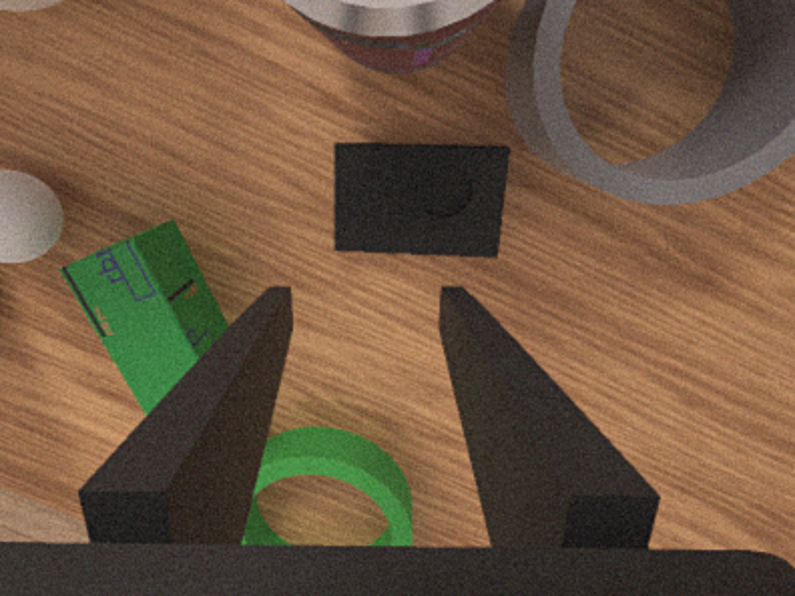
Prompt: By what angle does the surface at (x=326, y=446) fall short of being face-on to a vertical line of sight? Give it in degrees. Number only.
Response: 90

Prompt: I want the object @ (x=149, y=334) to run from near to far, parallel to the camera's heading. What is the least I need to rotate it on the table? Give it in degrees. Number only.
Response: 23

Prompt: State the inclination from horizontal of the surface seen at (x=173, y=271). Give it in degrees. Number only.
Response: 90

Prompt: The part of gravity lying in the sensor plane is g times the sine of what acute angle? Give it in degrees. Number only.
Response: 21

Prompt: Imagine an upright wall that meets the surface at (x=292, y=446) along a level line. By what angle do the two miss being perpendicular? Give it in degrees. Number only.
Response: 90

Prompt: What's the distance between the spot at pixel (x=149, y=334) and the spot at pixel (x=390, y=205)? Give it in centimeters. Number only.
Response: 11.4

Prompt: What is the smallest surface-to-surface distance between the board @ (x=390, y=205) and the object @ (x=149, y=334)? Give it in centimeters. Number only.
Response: 6.5

